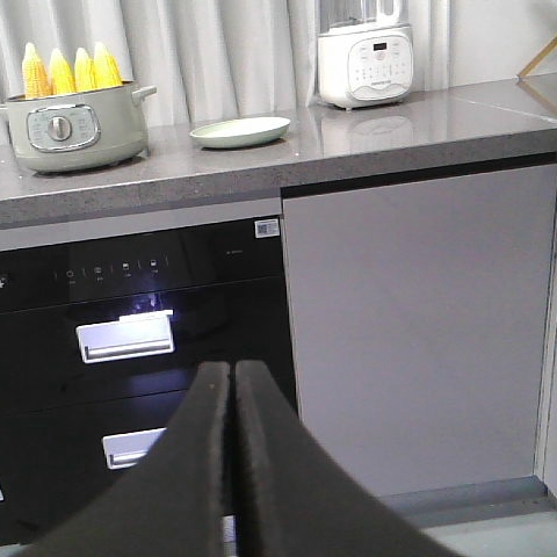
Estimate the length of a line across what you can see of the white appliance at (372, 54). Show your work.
Physical span ≈ 21.5 cm
Edge pixels: (318, 54), (412, 54)
Span in the image = 412 - 318 = 94 px
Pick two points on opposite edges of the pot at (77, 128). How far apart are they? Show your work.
Physical span ≈ 23.5 cm
Edge pixels: (12, 137), (144, 120)
Span in the image = √((144 - 12)² + (137 - 120)²) = 133 px
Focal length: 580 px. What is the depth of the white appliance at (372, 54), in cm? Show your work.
Distance = focal length · physical span / span in the image = 580 · 21.5 / 94 = 132.7 cm
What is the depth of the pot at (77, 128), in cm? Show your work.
Distance = focal length · physical span / span in the image = 580 · 23.5 / 133 = 102.5 cm
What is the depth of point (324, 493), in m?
0.072
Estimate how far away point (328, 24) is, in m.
1.436
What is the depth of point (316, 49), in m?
1.462
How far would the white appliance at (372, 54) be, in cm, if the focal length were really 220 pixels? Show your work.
Distance = focal length · physical span / span in the image = 220 · 21.5 / 94 = 50.3 cm
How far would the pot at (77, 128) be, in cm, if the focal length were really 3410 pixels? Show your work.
Distance = focal length · physical span / span in the image = 3410 · 23.5 / 133 = 602.5 cm
